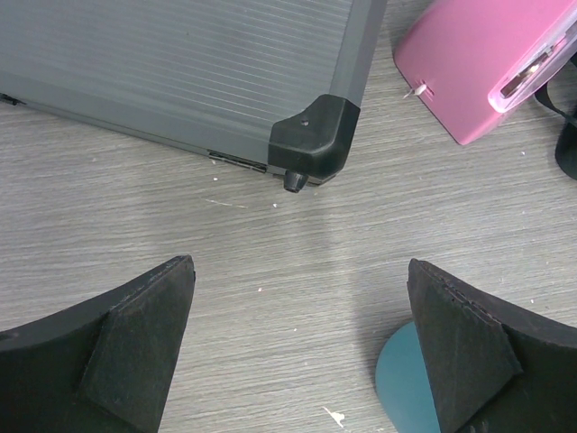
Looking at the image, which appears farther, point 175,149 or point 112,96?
point 175,149

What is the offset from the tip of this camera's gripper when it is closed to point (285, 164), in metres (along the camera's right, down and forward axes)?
(-0.006, -0.052, 0.099)

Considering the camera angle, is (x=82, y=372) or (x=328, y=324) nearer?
(x=82, y=372)

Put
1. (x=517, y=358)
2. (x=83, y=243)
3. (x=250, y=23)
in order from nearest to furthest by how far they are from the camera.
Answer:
(x=517, y=358), (x=250, y=23), (x=83, y=243)

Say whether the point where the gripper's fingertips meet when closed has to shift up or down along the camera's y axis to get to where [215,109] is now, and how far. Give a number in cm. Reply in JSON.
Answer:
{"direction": "up", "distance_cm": 8.4}

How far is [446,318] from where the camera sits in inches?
4.20

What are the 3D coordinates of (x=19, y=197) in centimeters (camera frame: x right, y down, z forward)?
(-23.1, -1.7, 34.2)

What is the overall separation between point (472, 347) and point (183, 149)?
0.887 feet

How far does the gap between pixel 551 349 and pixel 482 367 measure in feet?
0.089

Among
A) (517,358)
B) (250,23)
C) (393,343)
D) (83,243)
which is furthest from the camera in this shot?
(83,243)

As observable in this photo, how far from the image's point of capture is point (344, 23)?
9.47 inches

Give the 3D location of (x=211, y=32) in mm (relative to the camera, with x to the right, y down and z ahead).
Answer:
(-47, -114, 243)

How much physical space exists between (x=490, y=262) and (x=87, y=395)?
33.5 cm

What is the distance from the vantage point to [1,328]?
33.9 cm

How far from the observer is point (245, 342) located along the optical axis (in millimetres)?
335

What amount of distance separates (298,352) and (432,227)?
158mm

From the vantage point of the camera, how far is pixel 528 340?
0.069 meters

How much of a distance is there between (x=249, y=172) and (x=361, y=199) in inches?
3.96

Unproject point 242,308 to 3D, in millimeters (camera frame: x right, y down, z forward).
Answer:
(-39, 79, 336)

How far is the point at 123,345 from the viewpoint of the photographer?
94 millimetres

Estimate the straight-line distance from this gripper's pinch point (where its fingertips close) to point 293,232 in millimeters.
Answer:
188

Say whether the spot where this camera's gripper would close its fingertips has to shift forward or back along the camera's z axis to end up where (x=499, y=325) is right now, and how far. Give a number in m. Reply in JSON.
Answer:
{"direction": "back", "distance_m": 0.070}

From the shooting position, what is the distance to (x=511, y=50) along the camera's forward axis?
232 mm

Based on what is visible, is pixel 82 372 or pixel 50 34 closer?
pixel 82 372

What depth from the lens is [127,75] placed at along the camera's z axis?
0.244 m

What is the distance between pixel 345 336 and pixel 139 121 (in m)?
0.233

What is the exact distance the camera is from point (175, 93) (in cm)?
24.3
